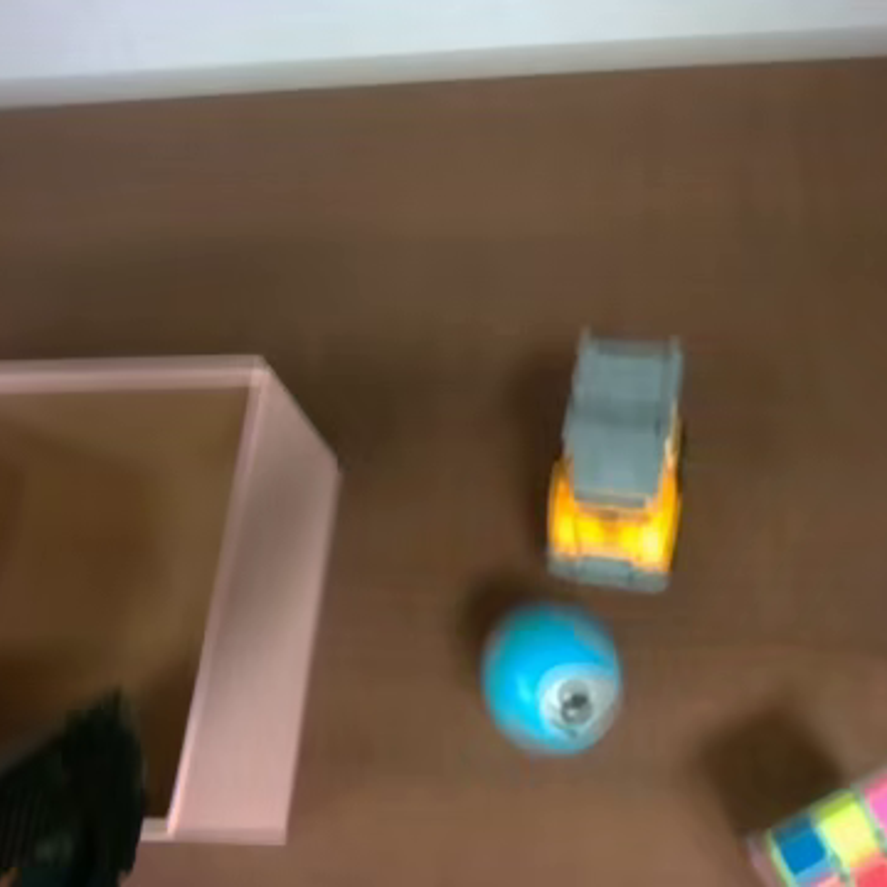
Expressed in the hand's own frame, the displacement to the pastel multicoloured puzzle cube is 11.8 centimeters right, 17.6 centimeters down and 12.7 centimeters forward.
